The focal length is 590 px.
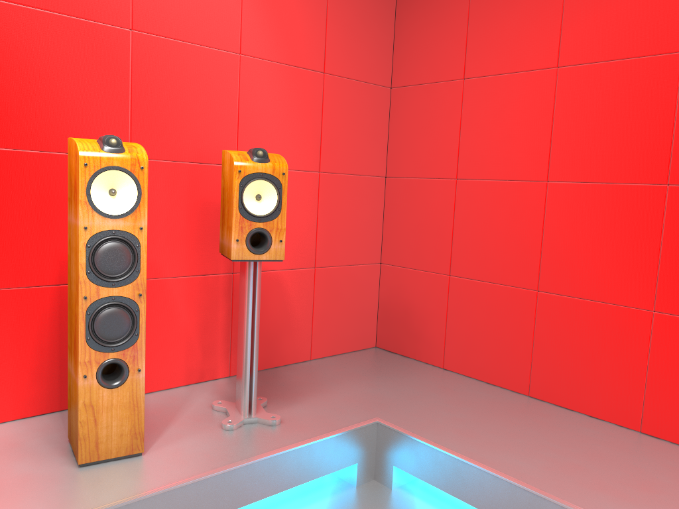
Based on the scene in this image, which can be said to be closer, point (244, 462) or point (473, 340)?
point (244, 462)

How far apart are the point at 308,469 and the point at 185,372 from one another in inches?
31.9

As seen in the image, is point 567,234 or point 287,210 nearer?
point 567,234

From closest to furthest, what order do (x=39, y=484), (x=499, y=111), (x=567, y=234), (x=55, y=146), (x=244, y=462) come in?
(x=39, y=484) < (x=244, y=462) < (x=55, y=146) < (x=567, y=234) < (x=499, y=111)

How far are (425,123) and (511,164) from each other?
583 millimetres

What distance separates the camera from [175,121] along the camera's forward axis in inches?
97.6

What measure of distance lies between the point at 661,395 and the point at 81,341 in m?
2.15

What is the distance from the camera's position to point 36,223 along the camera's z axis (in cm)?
217

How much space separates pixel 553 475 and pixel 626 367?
2.28 feet

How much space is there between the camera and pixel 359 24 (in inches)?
122

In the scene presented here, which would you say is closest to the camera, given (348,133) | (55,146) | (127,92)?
(55,146)

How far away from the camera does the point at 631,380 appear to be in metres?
2.40

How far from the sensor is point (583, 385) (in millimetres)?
2554

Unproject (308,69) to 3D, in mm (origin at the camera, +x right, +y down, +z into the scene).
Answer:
(-156, -916, 2917)

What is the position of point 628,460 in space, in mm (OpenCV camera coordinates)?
(1043, 745, 2120)

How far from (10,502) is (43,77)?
142cm

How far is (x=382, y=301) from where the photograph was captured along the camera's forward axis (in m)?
3.43

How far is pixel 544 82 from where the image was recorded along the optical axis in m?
2.63

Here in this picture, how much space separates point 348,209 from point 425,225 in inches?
16.8

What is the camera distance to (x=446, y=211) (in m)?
3.06

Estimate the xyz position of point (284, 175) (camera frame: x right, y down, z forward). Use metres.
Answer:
(-0.21, -0.29, 2.18)

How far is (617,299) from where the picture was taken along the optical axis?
7.98 feet

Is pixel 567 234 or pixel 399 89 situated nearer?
pixel 567 234
